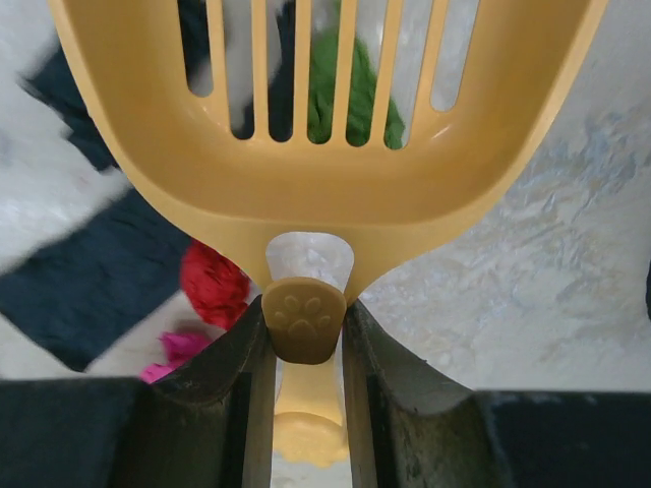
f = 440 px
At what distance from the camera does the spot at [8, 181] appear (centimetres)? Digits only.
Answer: 16.7
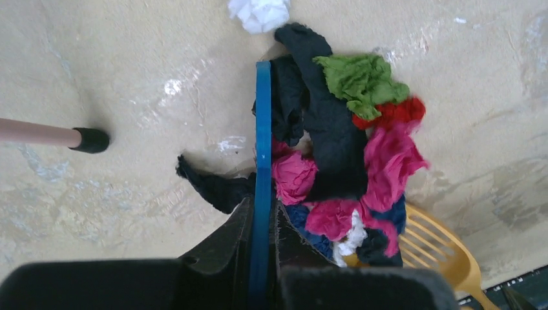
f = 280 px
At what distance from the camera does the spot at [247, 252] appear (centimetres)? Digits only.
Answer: 8.4
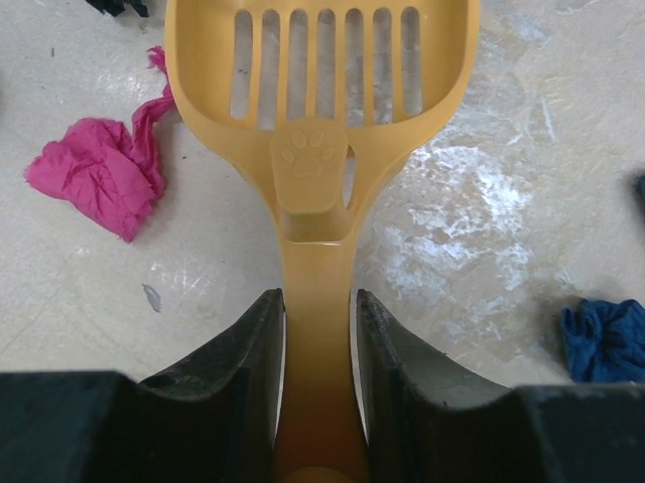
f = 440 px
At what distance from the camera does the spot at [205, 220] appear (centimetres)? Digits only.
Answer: 20.0
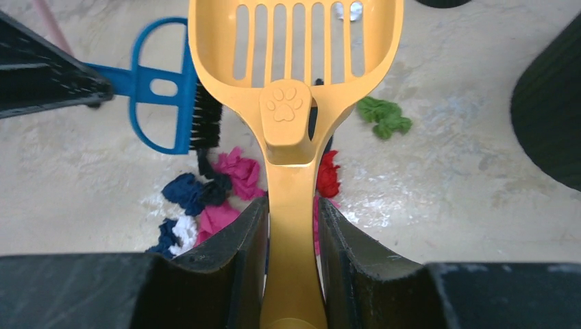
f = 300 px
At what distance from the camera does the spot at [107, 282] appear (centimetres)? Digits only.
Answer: 3.2
